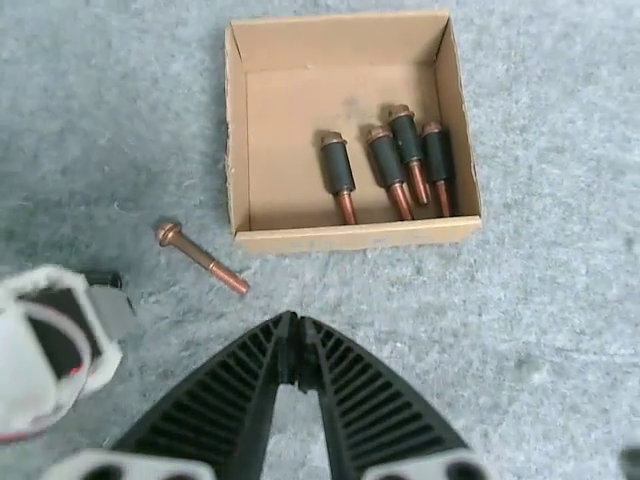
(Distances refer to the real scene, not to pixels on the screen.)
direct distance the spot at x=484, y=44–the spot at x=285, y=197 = 20.1 centimetres
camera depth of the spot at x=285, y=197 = 32.8 centimetres
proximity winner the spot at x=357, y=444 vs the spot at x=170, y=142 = the spot at x=357, y=444
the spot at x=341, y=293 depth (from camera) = 31.2 centimetres
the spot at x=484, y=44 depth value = 36.0 centimetres
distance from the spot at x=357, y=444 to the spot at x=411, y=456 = 1.0 centimetres
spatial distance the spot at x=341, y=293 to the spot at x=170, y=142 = 17.2 centimetres
